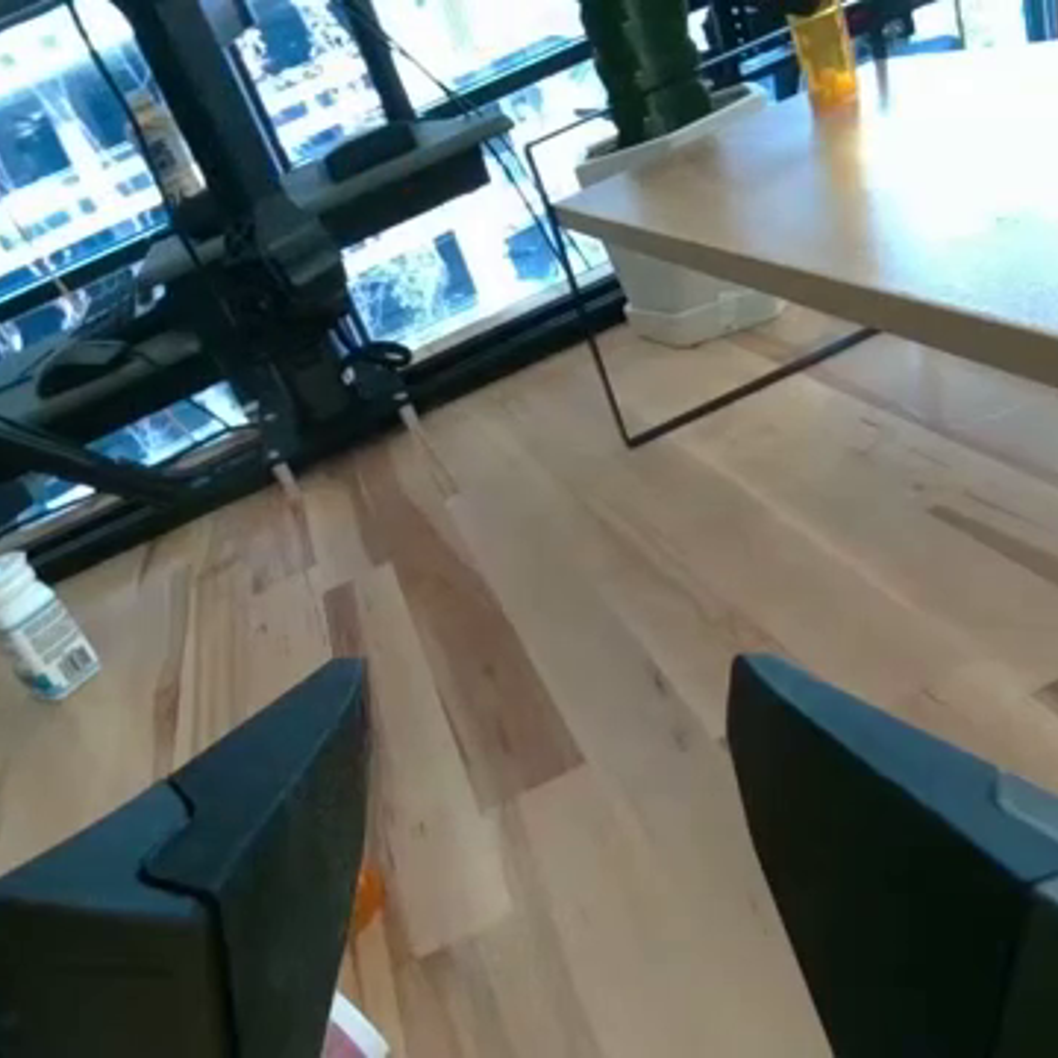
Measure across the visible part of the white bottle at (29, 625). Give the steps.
Actual size ≈ 4.0 cm
Opposite edges: (0, 647), (59, 603)
Apparent size = √((59 - 0)² + (647 - 603)²) = 74 px
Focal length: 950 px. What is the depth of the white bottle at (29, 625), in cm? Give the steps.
Depth = focal length · actual size / apparent size = 950 · 4.0 / 74 = 51.4 cm
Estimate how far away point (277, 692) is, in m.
0.474
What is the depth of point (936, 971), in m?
0.068
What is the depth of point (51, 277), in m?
3.006
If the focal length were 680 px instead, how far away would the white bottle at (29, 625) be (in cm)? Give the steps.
Depth = focal length · actual size / apparent size = 680 · 4.0 / 74 = 36.8 cm
